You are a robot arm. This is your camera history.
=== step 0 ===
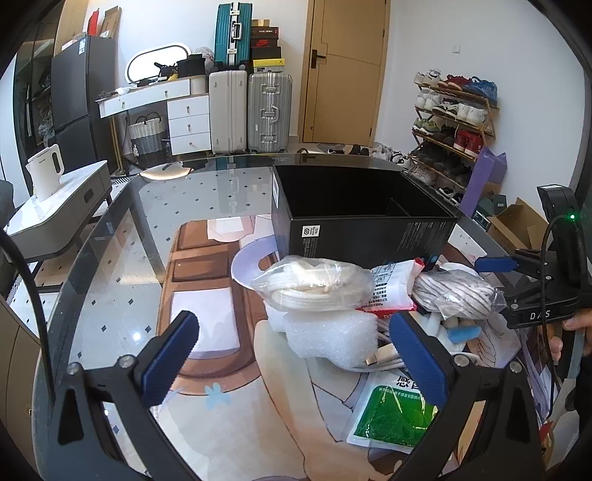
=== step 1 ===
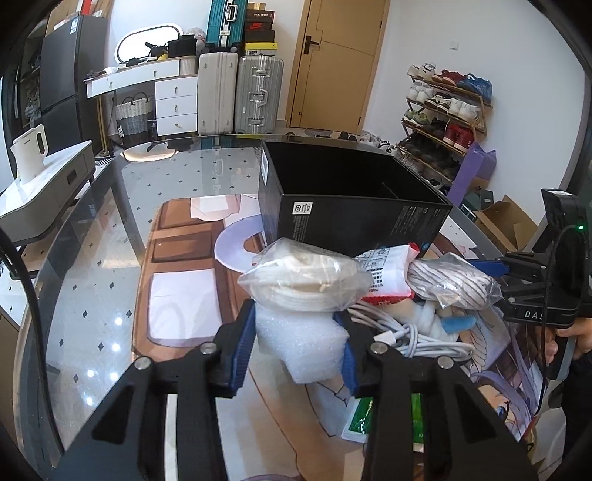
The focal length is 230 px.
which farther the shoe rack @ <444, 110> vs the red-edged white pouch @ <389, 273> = shoe rack
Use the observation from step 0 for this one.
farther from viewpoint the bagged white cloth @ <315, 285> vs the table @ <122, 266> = table
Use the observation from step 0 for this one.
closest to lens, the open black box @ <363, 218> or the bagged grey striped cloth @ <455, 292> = bagged grey striped cloth
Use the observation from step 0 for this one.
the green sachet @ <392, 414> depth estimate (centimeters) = 10.9
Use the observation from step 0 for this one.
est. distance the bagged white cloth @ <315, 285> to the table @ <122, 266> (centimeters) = 24.0
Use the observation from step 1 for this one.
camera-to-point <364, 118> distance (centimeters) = 231.8
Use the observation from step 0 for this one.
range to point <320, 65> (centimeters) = 175.0
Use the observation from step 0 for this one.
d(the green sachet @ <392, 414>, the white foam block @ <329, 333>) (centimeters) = 8.3
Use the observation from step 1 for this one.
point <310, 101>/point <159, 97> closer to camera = point <159, 97>
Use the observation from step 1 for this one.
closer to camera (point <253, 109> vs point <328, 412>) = point <328, 412>
